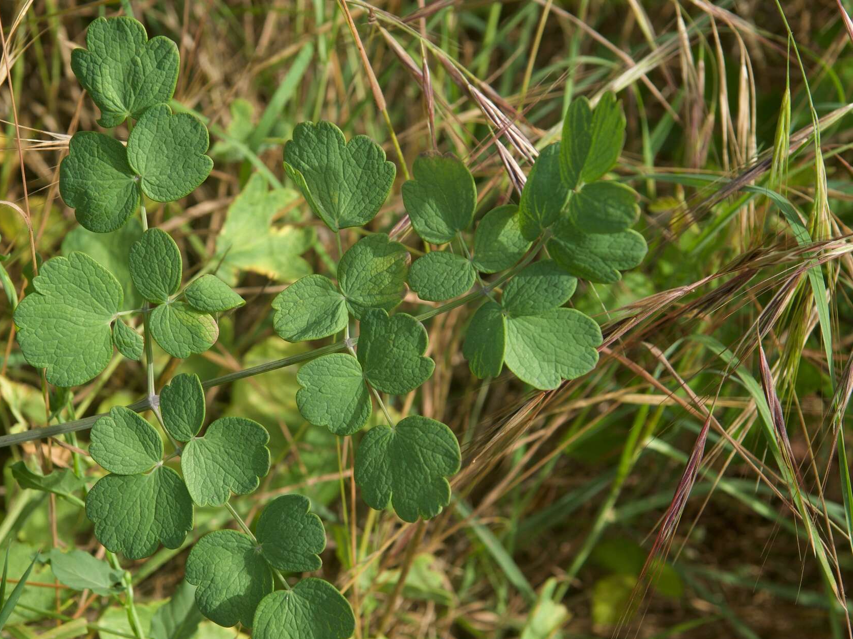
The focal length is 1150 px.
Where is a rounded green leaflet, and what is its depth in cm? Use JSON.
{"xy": [69, 319], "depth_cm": 23.7}
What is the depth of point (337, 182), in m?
0.242
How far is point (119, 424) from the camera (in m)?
0.236
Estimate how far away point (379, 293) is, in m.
0.238
